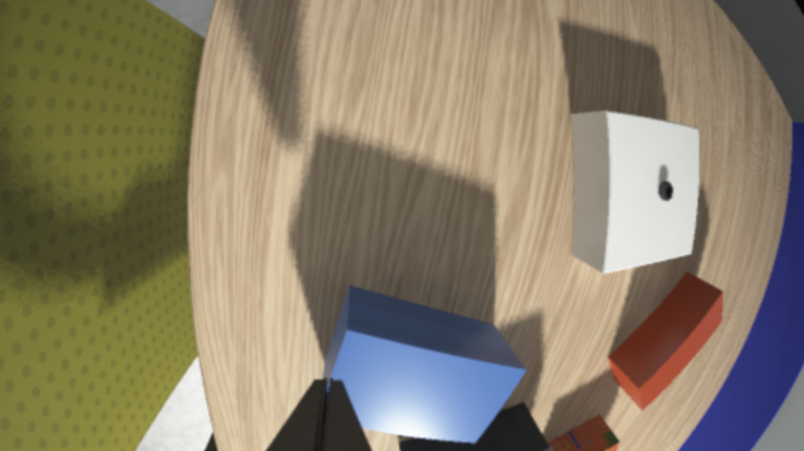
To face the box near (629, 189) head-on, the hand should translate 14.8 centimetres to the right and 8.5 centimetres up.
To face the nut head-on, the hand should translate 17.5 centimetres to the right and 8.8 centimetres up.
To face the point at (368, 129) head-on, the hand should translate 1.7 centimetres to the right and 10.0 centimetres up.
